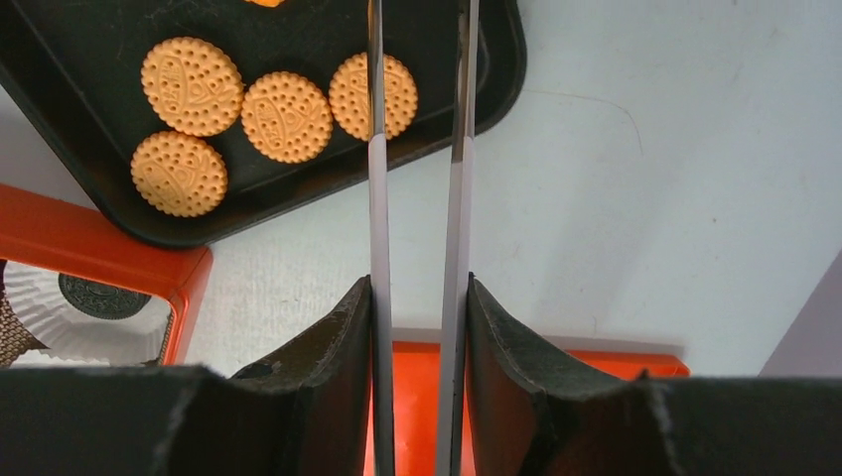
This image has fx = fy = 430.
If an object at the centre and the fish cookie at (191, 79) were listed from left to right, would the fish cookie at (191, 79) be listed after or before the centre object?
Before.
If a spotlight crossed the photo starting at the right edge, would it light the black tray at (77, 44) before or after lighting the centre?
After.
